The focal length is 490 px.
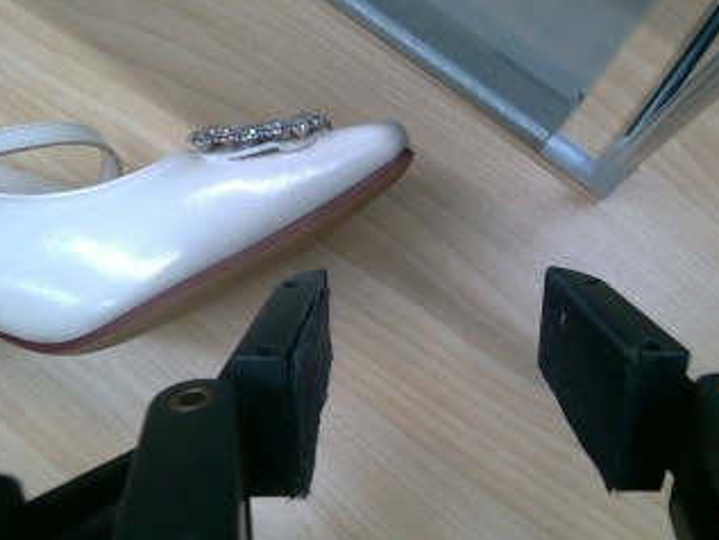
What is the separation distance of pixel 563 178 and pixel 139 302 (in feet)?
0.577

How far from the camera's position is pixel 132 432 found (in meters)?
0.201

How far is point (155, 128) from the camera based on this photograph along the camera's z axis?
8.78 inches

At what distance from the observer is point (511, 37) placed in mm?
225

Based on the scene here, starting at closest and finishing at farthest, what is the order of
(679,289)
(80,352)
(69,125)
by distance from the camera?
(80,352)
(69,125)
(679,289)

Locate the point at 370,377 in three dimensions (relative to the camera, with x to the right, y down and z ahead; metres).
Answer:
(0.005, 0.044, 0.201)

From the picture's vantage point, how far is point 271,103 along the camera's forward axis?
0.734ft

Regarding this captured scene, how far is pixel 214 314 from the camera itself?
0.208 metres

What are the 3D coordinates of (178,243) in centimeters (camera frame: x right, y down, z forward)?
(-4.9, -0.7, 13.9)

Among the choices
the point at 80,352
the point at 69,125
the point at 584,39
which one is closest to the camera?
the point at 80,352

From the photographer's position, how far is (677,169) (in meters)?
0.213

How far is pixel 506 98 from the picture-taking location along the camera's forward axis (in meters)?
0.217

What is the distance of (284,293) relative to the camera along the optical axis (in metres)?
0.097

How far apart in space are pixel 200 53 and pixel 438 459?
206 millimetres

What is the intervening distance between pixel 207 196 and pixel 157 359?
9.3 cm

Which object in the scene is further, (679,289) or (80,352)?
(679,289)

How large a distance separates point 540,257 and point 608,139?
6.5 cm

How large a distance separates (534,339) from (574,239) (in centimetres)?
4.8

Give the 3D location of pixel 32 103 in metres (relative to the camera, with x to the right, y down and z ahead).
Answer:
(-0.143, -0.073, 0.227)

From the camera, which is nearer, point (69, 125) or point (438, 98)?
point (69, 125)

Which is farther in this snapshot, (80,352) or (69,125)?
(69,125)

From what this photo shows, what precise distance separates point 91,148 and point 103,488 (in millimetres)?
194

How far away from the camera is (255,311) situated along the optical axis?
8.16 inches
